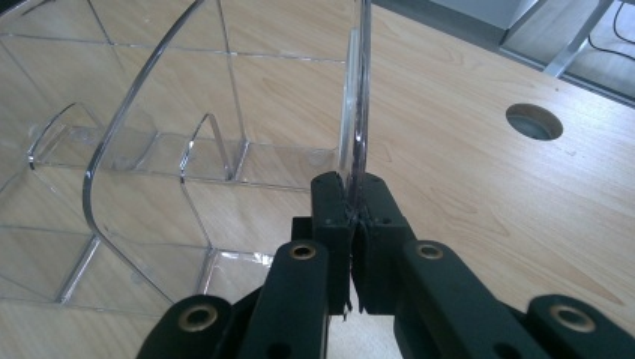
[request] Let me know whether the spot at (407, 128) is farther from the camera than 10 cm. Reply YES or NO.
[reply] YES.
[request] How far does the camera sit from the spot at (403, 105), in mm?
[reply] Close to 310 mm.
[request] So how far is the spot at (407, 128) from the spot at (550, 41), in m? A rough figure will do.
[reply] Somewhere around 1.68 m.
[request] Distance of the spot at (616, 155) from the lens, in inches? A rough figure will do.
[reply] Around 11 in.
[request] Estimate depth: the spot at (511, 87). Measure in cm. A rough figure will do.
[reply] Somewhere near 33 cm.
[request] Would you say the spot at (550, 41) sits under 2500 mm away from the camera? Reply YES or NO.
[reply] YES.
